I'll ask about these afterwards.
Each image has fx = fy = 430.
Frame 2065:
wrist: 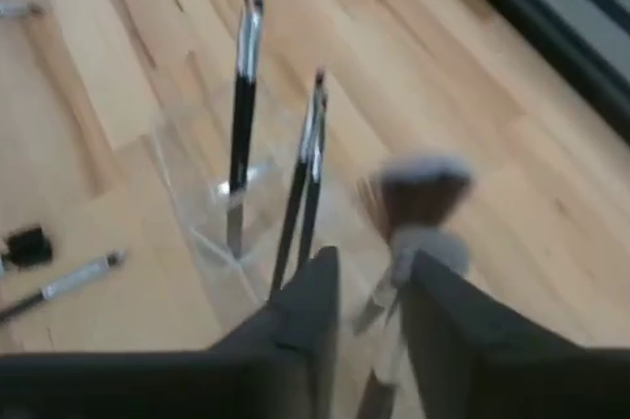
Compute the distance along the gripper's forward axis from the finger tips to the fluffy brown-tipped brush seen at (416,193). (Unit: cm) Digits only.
2.5
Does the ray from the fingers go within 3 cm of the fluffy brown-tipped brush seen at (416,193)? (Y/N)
Y
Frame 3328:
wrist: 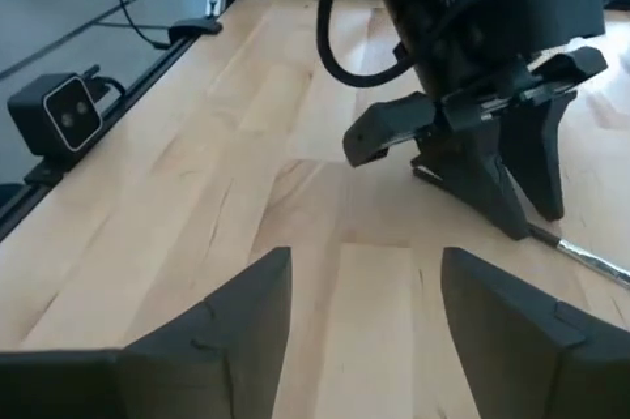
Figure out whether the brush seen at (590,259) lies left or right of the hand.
right
